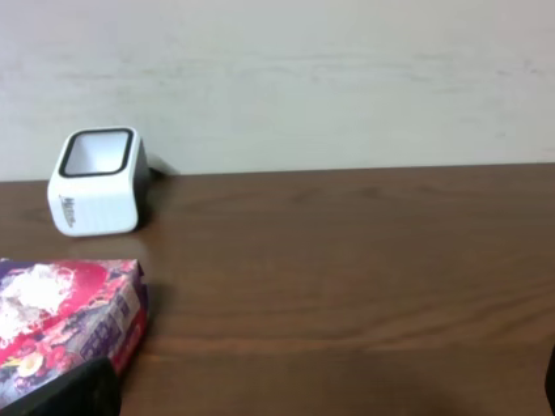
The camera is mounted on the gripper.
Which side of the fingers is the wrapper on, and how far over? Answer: From here, 18.3 cm left.
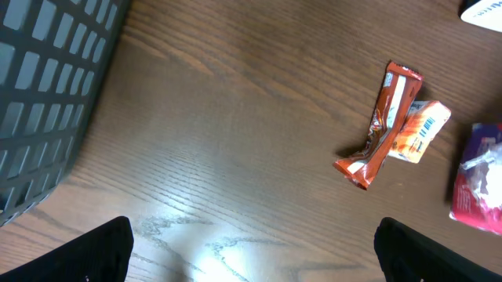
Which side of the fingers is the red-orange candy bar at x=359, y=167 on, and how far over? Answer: From here, 13.2 cm right.
